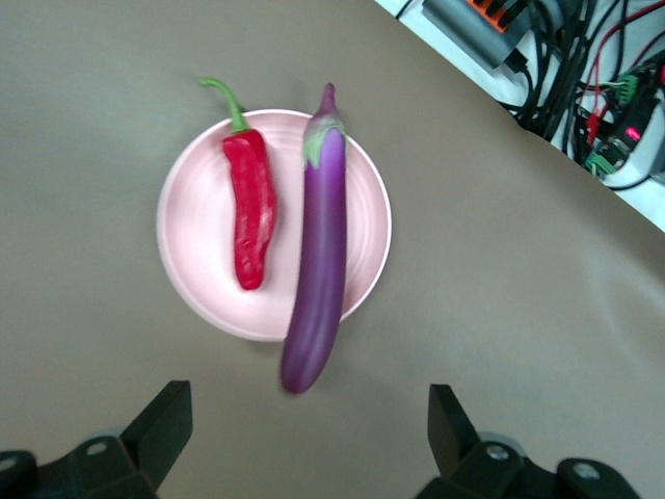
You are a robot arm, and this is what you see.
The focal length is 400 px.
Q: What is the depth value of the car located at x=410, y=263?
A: Car not found
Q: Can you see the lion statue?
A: No
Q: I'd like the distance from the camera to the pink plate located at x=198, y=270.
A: 354 millimetres
